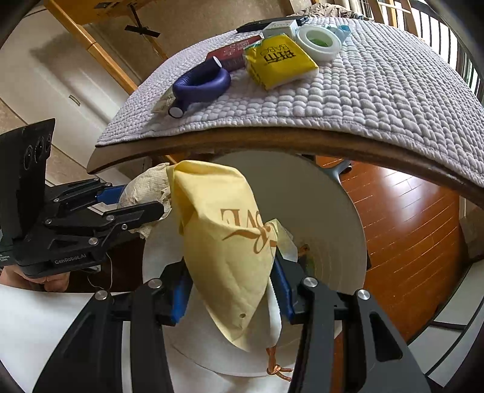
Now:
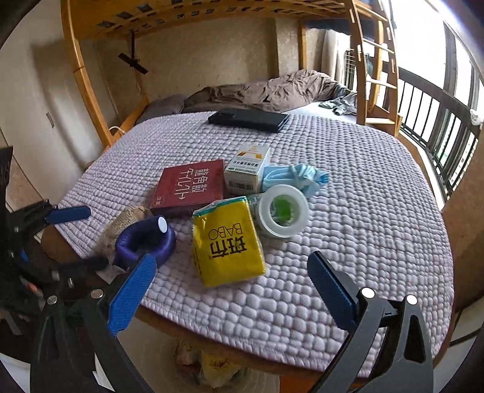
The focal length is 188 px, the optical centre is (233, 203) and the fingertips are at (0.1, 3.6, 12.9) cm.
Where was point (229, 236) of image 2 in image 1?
[278, 50]
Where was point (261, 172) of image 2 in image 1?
[293, 28]
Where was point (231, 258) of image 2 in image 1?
[284, 61]
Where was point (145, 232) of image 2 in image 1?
[200, 74]
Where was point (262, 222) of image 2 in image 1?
[303, 43]
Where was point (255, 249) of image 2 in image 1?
[303, 55]
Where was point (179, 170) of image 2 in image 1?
[223, 48]
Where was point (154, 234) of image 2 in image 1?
[209, 74]
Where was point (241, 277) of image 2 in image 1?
[298, 74]
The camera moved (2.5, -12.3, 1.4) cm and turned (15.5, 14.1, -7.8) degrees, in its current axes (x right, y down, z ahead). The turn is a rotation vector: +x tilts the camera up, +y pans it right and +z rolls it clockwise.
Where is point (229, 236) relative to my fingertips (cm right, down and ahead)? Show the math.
Same point in image 1: (278, 50)
Lens distortion: too large to triangulate
Depth by eye: about 15.3 cm
Right of the camera = (x - centre x) * depth / focal length = (229 - 233) * 15.3 / 188 = -0.3 cm
Down from the camera = (y - centre y) * depth / focal length = (236 - 203) * 15.3 / 188 = 2.7 cm
From the fingertips = (right, down, depth) - fingertips = (-0.3, 2.7, 15.3) - (0.1, 3.6, 12.9) = (-0.4, -0.9, 2.4) cm
If I closed now, would that point be between the fingertips? no
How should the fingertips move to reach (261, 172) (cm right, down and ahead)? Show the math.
Same point in image 1: (293, 28)
Lens distortion: too large to triangulate
Depth by eye: about 19.5 cm
Right of the camera = (x - centre x) * depth / focal length = (261 - 233) * 19.5 / 188 = 2.9 cm
Down from the camera = (y - centre y) * depth / focal length = (172 - 203) * 19.5 / 188 = -3.2 cm
From the fingertips = (right, down, depth) - fingertips = (2.9, -3.2, 19.5) - (0.1, 3.6, 12.9) = (2.8, -6.8, 6.6) cm
If I closed now, would that point be between the fingertips? no
